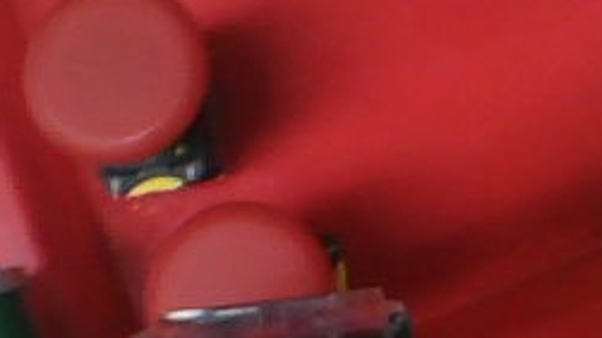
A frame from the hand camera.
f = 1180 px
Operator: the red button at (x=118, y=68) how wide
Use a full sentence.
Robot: The red button at (x=118, y=68) measures 39 millimeters across.
